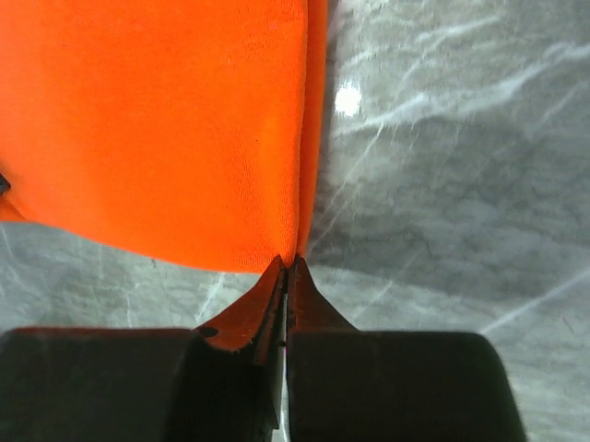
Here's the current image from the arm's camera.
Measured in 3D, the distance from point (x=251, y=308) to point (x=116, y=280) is 0.177 meters.
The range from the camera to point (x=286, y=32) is 0.100 meters.
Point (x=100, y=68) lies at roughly 0.129 meters from the camera.
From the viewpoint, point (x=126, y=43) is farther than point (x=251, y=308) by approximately 0.030 meters.
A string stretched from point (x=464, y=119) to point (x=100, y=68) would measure 0.124 meters.
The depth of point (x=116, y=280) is 0.230 meters.
